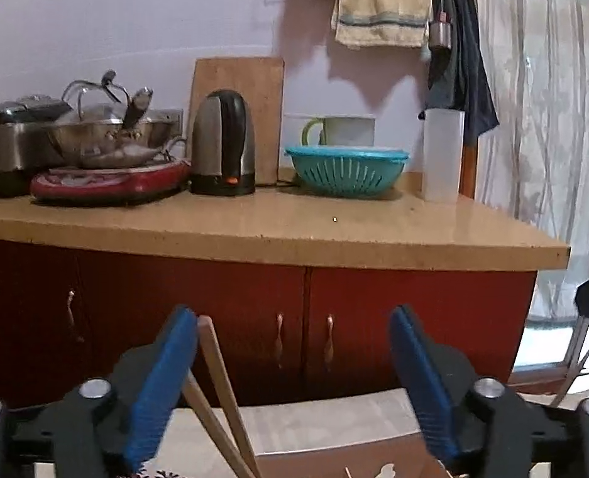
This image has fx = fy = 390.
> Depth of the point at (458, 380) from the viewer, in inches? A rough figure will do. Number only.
3
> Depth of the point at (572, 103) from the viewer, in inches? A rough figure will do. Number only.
44
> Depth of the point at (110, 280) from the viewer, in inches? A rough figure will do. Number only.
22
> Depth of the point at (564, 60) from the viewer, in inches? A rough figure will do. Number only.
43
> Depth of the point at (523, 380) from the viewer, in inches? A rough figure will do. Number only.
51
